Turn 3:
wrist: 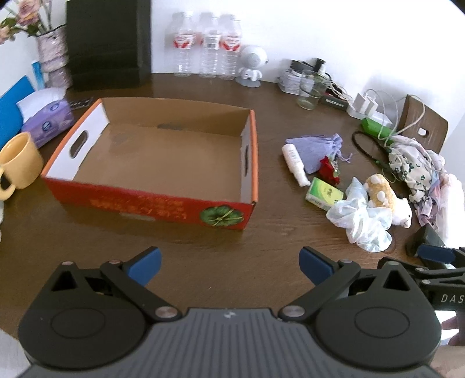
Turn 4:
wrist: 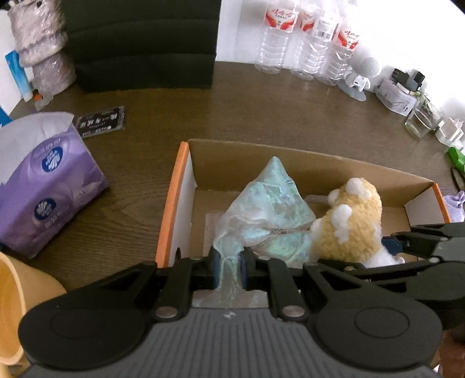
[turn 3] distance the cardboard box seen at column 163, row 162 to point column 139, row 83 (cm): 35
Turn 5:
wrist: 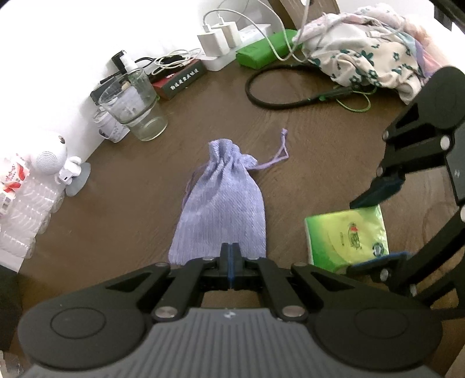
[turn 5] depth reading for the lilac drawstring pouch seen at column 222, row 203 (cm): 20
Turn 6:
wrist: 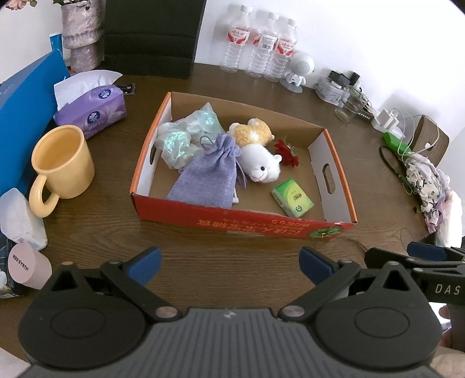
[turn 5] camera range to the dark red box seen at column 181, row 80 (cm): 39
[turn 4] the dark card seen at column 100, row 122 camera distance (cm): 27
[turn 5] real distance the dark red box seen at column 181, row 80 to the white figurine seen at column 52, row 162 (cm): 30
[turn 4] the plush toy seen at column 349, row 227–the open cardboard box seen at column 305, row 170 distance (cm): 7
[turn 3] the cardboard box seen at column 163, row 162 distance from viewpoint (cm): 38
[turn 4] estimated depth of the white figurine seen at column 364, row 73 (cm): 36
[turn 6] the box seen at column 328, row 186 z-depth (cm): 39
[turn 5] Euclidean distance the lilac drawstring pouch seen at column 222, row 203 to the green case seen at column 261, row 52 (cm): 32
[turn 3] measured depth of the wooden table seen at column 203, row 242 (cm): 30
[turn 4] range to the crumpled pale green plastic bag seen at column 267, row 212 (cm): 16
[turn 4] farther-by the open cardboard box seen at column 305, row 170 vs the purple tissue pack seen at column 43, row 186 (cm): 6
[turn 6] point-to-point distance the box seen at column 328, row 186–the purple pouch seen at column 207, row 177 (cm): 23
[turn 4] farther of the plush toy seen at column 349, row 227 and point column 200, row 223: point column 200, row 223
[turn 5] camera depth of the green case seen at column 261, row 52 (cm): 34
